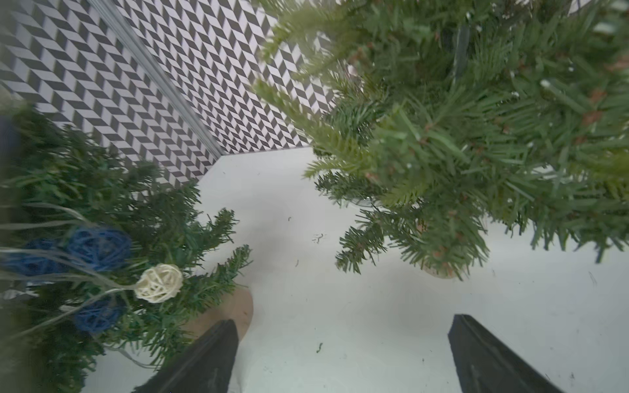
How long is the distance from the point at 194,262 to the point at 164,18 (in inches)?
25.50

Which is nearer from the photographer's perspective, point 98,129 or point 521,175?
point 521,175

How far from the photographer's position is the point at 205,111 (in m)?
0.735

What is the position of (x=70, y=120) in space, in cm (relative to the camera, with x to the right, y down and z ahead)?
(-60.1, -18.0, 52.9)

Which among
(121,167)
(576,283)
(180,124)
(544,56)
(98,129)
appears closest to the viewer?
(544,56)

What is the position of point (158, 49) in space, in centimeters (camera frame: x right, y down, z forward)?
(-46.9, -40.9, 63.7)

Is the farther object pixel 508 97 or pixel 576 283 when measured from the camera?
pixel 576 283

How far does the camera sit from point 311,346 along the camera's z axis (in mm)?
297

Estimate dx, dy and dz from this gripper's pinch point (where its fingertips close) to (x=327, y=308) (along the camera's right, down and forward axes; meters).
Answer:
(0.006, 0.097, 0.230)

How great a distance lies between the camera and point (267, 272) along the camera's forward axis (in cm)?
39.6

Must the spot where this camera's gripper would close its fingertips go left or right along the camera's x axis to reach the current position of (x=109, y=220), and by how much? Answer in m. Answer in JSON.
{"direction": "left", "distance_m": 0.186}

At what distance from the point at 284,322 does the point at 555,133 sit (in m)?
0.343

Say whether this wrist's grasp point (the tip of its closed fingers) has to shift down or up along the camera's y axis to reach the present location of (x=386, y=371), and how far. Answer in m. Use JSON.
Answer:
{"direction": "down", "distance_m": 0.136}

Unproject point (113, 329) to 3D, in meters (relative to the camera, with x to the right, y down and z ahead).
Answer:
(-0.177, 0.102, 0.187)

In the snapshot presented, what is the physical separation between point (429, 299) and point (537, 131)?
251 mm

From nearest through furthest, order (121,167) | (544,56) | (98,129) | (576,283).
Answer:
(544,56), (121,167), (576,283), (98,129)

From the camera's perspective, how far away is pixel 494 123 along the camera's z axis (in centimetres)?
10.3

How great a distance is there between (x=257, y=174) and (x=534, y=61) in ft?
1.986

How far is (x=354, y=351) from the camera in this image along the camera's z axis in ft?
0.917

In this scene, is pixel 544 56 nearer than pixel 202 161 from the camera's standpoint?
Yes

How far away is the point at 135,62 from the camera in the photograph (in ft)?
2.106

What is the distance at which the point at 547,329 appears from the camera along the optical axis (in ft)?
0.787

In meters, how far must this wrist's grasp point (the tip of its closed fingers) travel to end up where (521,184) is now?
0.107

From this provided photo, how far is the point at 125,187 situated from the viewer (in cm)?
21.6

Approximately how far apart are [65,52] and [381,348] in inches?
34.38

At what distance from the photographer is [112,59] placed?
594 mm

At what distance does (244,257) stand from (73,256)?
153mm
